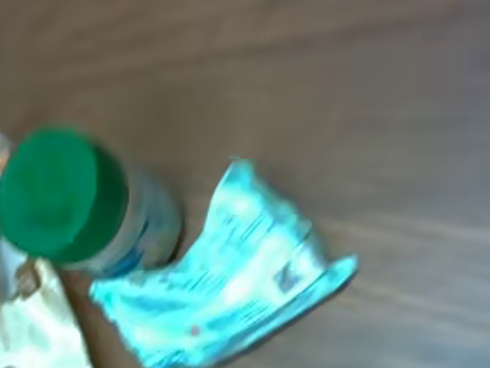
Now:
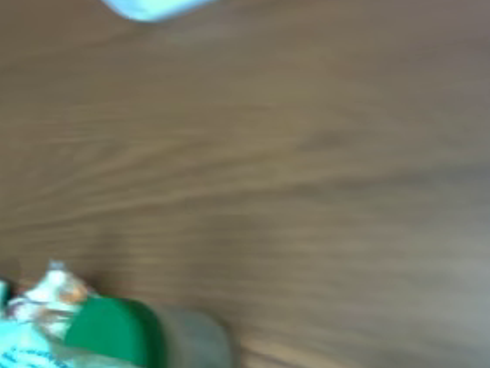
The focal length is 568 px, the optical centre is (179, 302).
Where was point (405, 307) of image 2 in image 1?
[349, 152]
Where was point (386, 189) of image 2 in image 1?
[332, 46]
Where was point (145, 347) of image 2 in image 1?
[104, 172]
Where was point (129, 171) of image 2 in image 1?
[63, 45]
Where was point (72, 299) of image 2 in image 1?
out of view
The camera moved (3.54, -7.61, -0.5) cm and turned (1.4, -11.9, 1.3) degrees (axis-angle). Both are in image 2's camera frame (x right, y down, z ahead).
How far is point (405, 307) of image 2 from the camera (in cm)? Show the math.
Same point in image 1: (349, 152)
Lens distortion: small
With the camera's turn undone = (349, 152) rotated by (-1.4, 11.9, -1.3) degrees = (483, 149)
Disparity in y = 149 - 307 = -158 px
Pixels from centre = 149 - 302 = -153 px
Depth = (focal length * move down - pixels from centre * move ahead) / disparity = (568 * (-7.61) - (-153) * (-0.5)) / (-158) = (-4322.48 - 76.5) / (-158) = -4398.98 / (-158) = 27.8 cm
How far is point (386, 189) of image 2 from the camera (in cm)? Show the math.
Same point in image 1: (332, 46)
Lens distortion: small
With the camera's turn undone = (332, 46) rotated by (-1.4, 11.9, -1.3) degrees = (459, 37)
Disparity in y = 37 - 189 = -152 px
Pixels from centre = 37 - 302 = -265 px
Depth = (focal length * move down - pixels from centre * move ahead) / disparity = (568 * (-7.61) - (-265) * (-0.5)) / (-152) = (-4322.48 - 132.5) / (-152) = -4454.98 / (-152) = 29.3 cm
